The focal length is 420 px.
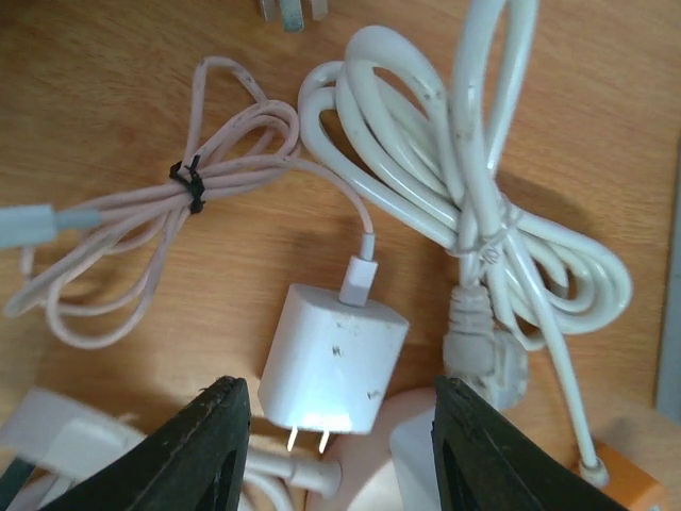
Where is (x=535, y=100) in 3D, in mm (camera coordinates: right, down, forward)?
(83, -63, 172)

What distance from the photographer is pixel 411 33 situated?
147 millimetres

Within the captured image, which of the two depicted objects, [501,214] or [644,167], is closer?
[501,214]

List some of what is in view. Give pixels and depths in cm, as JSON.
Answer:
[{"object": "bench", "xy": [85, 96], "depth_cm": 11.7}, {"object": "white charger", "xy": [333, 357], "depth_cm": 13.4}]

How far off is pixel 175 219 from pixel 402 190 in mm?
72

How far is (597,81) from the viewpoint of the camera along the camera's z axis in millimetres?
182

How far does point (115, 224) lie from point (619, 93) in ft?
0.70

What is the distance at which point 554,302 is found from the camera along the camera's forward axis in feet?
0.59

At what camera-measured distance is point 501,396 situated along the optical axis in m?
0.16

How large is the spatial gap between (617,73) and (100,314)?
23.1 cm

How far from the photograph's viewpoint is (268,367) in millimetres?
144

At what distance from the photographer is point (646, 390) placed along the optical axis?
0.810 feet

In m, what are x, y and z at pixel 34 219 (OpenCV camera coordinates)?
(-0.068, -0.007, 0.093)

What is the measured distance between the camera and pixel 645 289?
0.23 meters

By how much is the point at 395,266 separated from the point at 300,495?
10.1 centimetres

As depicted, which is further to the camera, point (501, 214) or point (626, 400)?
point (626, 400)

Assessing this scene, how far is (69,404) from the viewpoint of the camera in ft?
0.36

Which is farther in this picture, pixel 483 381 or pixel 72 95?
pixel 483 381
